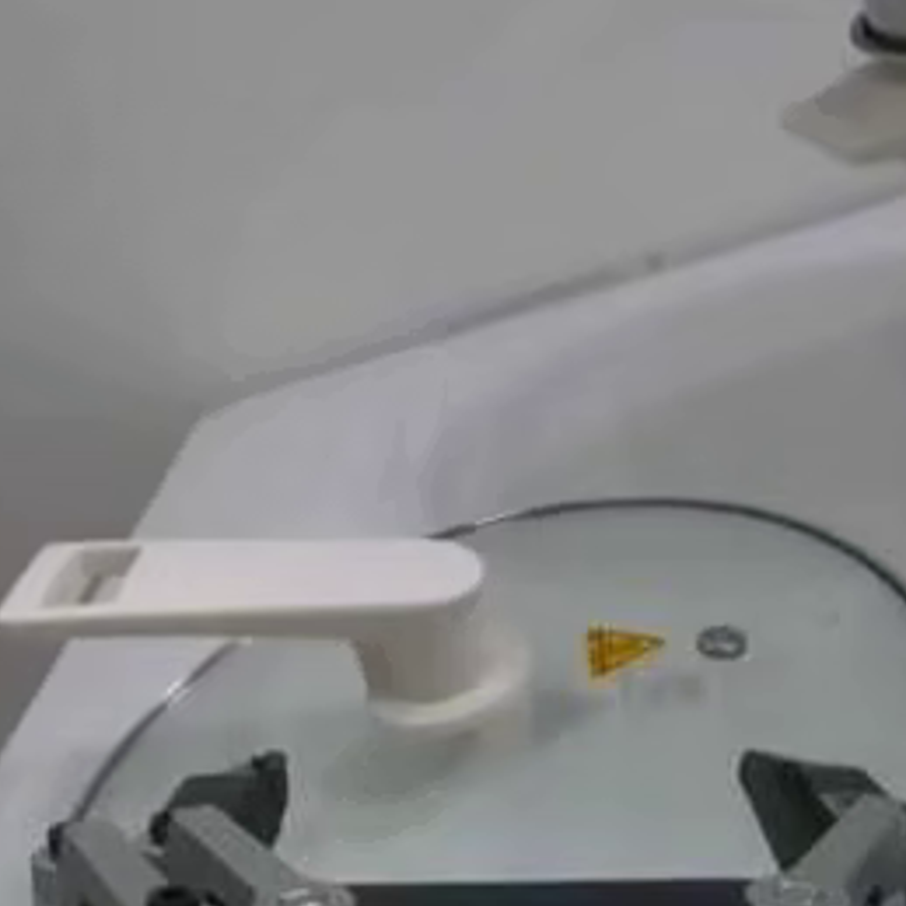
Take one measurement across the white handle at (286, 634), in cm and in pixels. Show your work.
Actual span ≈ 13.5 cm
Endpoints: (54, 634), (512, 634)
Span in pixels = 512 − 54 = 458 px
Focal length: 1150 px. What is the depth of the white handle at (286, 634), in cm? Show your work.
Depth = focal length × actual span / span in pixels = 1150 × 13.5 / 458 = 33.9 cm
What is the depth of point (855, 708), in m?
0.328
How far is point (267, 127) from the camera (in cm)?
71.7
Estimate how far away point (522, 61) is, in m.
0.694
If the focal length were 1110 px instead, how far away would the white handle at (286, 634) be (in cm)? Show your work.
Depth = focal length × actual span / span in pixels = 1110 × 13.5 / 458 = 32.7 cm
